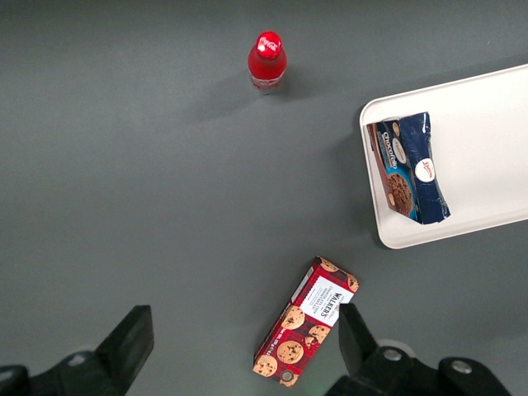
- What's the depth to the tray?
- Depth: 506 millimeters.
- How much is the width of the red cookie box?
- Approximately 81 millimeters.
- Which is at a greater distance from the camera, the red cookie box or the red bottle?
- That would be the red cookie box.
- Give me the longest visible dimension of the red cookie box.
- around 218 millimeters
